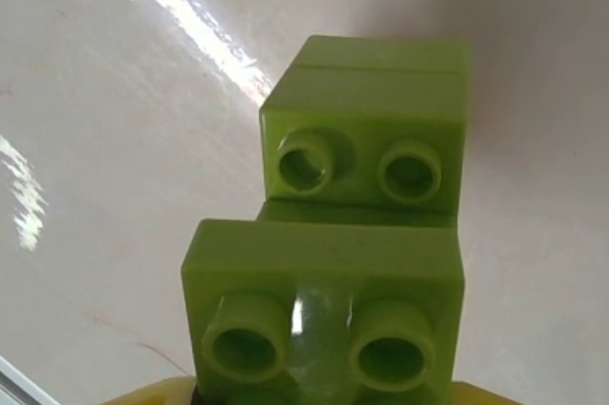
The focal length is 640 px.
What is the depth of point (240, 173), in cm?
19.7
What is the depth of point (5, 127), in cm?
20.7
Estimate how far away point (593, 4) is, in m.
0.151
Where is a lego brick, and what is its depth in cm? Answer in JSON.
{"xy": [365, 139], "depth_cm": 9.5}
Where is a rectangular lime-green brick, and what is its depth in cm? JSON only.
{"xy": [324, 322], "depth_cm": 7.5}
